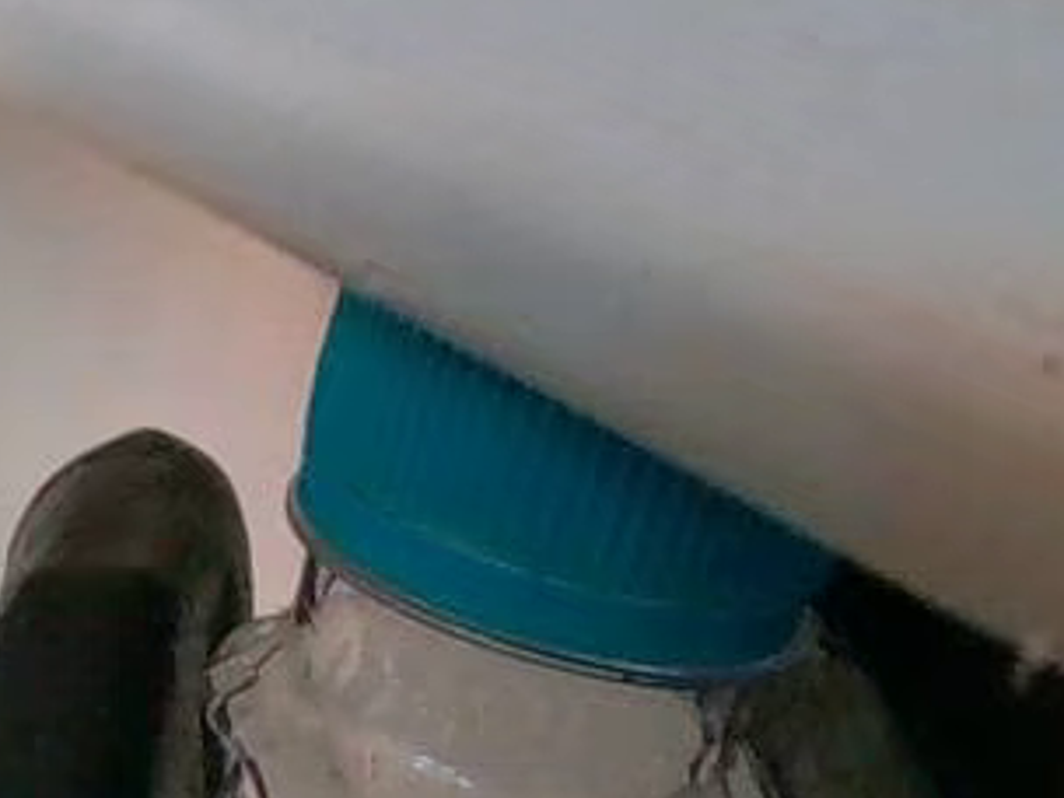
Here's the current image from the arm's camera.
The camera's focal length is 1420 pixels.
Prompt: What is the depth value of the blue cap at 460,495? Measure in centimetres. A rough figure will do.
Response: 7 centimetres

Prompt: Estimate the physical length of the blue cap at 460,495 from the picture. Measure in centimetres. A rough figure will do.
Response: 3 centimetres

